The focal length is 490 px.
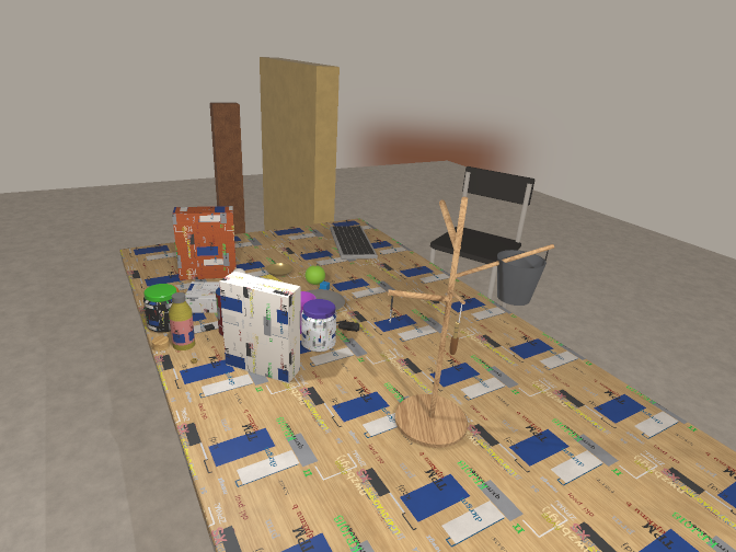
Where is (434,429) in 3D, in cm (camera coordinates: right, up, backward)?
(12.9, -30.0, -95.3)

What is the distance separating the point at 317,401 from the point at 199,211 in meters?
0.714

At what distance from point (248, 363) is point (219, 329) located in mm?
175

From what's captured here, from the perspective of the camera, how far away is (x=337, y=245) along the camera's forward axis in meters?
1.780

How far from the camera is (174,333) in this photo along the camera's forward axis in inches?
44.82

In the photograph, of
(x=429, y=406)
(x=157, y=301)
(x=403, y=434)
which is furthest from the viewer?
(x=157, y=301)

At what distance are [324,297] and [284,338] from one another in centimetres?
41.6

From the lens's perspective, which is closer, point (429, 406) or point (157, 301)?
point (429, 406)

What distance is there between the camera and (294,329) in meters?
1.041

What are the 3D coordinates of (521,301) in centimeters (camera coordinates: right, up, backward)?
(26.5, -4.5, -84.6)

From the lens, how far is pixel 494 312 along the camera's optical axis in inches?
56.19

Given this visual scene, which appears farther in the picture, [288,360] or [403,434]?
[288,360]

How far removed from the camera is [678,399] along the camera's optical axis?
2440 millimetres

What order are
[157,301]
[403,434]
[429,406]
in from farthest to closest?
[157,301] > [429,406] > [403,434]

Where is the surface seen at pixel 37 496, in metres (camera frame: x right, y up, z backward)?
(-1.156, -0.773, -1.696)

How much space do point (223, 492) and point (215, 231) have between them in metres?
0.834

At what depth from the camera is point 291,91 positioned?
2504 mm

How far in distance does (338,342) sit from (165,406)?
4.240 feet

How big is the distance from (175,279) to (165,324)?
0.309 meters

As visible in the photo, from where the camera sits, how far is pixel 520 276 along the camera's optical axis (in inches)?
32.16

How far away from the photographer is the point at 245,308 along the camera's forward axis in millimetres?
1030

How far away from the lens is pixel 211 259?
4.856 ft
